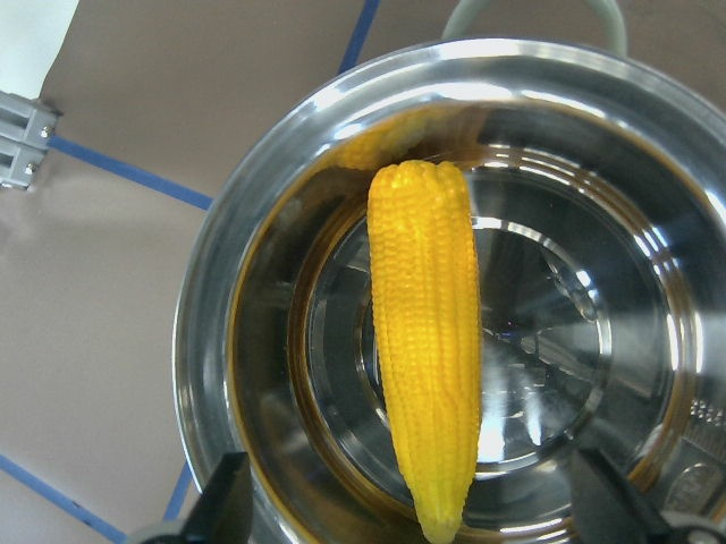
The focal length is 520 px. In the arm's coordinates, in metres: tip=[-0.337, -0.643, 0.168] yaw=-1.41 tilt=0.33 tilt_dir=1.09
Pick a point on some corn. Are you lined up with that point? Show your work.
Corn: at (424, 272)
Spot straight below the gripper: (439, 417)
Error right in the image ≈ -0.005 m
Error up in the image ≈ 0.065 m
Image right, in the arm's axes = (cos(yaw), sin(yaw)) = (cos(-1.41), sin(-1.41)) = (0.160, -0.987)
Image up, in the arm's axes = (-sin(yaw), cos(yaw)) = (0.987, 0.160)
Move = error right * image right + error up * image up = -0.005 * (0.160, -0.987) + 0.065 * (0.987, 0.160) = (0.063, 0.015) m
New position = tip + move = (-0.337, -0.643) + (0.063, 0.015) = (-0.274, -0.628) m
Distance to move = sqrt(0.063^2 + 0.015^2) = 0.065 m
Lined up (within 0.02 m)? 0.065 >= 0.02, so no
